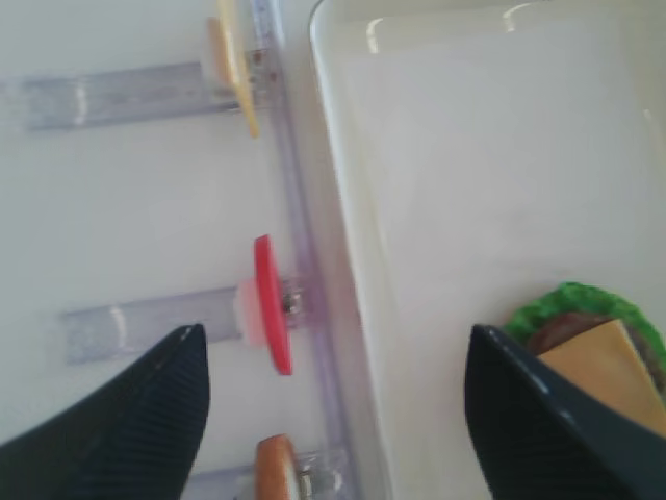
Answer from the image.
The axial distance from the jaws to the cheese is 14 centimetres.
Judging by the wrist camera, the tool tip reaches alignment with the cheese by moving down.
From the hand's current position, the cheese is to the right.
